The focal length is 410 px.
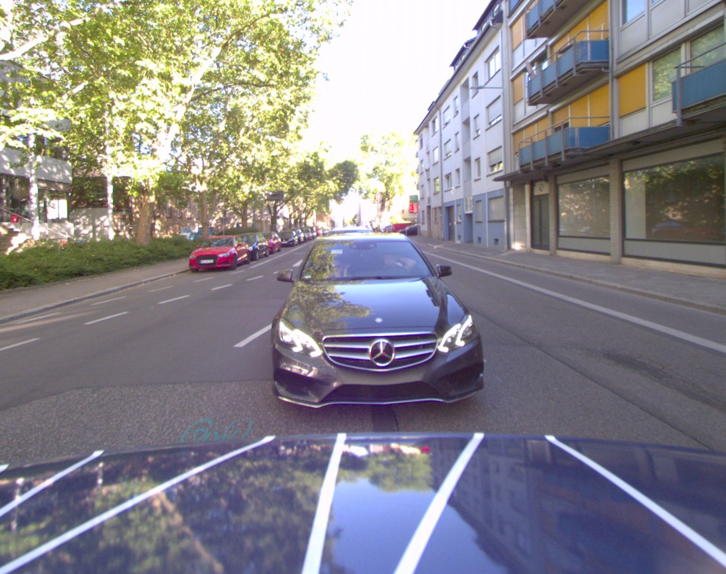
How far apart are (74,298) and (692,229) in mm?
22451

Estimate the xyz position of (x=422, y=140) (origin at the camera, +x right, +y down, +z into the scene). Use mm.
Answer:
(6821, -16959, 45240)

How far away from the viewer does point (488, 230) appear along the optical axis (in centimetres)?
2505

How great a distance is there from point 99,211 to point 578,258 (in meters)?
42.1

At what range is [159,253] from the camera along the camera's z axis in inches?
716

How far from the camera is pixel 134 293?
11.9 metres

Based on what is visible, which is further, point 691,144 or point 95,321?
point 691,144

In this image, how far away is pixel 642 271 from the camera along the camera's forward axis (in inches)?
494

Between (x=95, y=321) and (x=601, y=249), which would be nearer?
(x=95, y=321)

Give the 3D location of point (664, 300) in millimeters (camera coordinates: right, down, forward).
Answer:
(6132, 201, 8734)

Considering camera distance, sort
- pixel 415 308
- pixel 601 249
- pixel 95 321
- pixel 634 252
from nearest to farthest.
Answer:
pixel 415 308 → pixel 95 321 → pixel 634 252 → pixel 601 249

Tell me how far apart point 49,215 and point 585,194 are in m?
35.2

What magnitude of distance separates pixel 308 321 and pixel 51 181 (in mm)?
34033

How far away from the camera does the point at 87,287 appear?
1215cm

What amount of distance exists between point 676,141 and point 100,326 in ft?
46.3

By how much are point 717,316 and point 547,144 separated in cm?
887

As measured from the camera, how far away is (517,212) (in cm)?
2096

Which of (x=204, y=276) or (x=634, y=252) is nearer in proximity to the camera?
(x=634, y=252)

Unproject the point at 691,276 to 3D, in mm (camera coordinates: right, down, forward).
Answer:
(8320, -346, 10802)

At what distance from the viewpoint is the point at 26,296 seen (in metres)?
10.6

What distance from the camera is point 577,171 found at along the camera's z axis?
15.2 metres

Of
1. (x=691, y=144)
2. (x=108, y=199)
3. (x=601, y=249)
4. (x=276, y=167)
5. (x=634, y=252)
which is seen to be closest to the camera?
(x=691, y=144)

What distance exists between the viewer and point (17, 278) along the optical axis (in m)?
10.4
